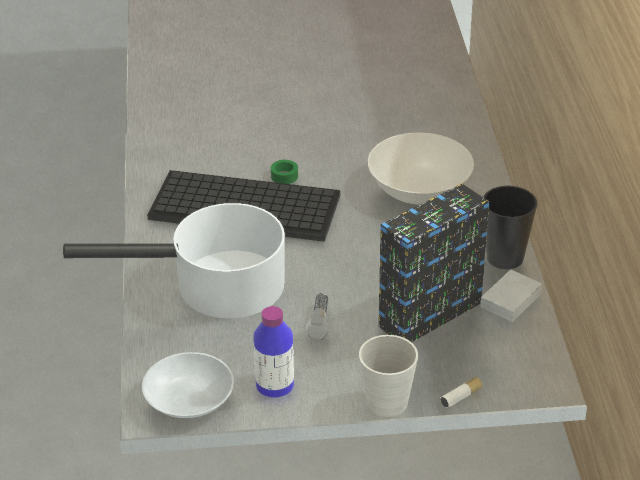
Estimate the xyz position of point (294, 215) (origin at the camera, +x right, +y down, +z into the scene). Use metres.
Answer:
(-0.042, -0.040, 2.420)

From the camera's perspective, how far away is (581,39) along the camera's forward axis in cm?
261.4

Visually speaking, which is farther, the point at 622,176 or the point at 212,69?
the point at 212,69

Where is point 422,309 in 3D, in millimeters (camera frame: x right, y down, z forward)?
(152, 103, 2171)

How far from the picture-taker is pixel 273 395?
2.105 m

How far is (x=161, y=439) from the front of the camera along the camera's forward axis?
2050 millimetres

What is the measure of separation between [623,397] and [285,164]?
2.298 ft

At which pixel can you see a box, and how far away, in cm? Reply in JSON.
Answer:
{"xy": [432, 263], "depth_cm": 213.0}

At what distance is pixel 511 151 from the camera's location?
3.294 m

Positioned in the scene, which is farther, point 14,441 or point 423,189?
point 14,441

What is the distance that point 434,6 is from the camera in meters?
3.001

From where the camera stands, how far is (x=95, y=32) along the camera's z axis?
4204 mm

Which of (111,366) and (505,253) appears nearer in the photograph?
(505,253)

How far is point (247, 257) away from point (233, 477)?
659mm

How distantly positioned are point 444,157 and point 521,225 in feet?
0.994

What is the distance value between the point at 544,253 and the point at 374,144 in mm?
587

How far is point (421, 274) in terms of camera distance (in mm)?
2126

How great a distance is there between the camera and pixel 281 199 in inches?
96.65
